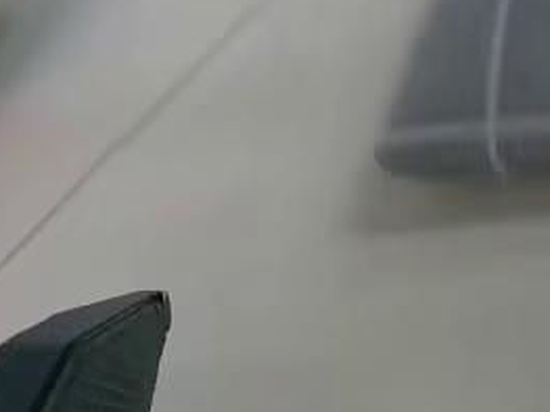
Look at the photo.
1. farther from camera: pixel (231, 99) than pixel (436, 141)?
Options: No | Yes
Yes
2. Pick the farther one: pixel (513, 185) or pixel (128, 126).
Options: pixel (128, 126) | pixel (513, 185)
pixel (128, 126)
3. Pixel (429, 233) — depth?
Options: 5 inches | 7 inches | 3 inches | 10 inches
7 inches
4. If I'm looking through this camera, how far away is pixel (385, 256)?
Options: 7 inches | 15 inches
7 inches
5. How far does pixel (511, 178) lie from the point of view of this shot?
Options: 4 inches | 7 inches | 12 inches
7 inches
